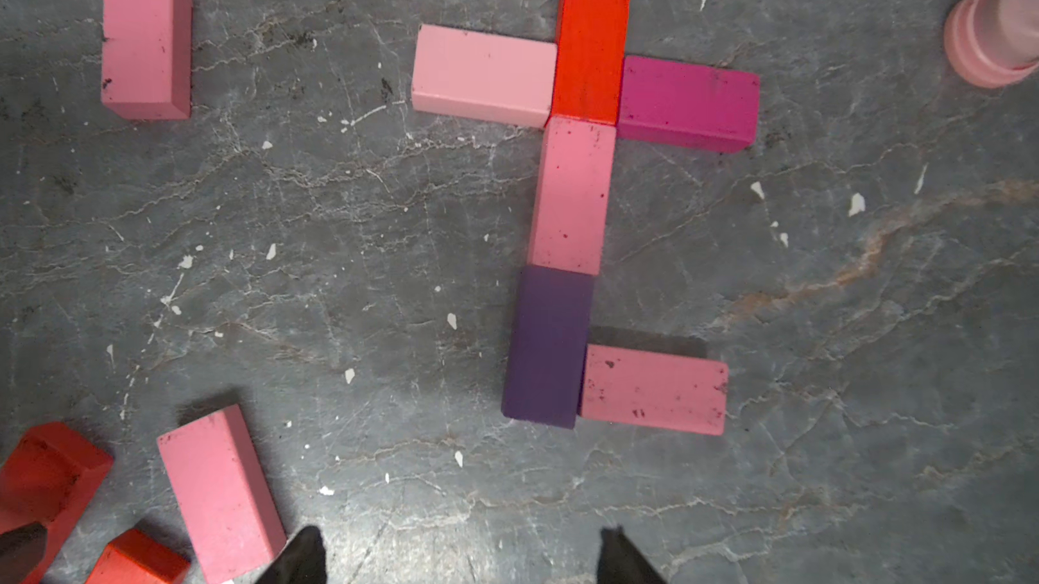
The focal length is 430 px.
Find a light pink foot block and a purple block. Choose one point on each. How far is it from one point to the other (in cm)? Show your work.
Light pink foot block: at (214, 471), depth ~ 17.3 cm
Purple block: at (685, 104), depth ~ 18.5 cm
Offset in the image plane ~ 24.1 cm
Depth offset = 18.5 - 17.3 = 1.2 cm
Distance = sqrt(offset in the image plane**2 + depth offset**2) = sqrt(24.1**2 + 1.2**2) = 24.1 cm
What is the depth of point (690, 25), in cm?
20.3
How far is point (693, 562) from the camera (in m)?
0.19
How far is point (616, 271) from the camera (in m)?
0.20
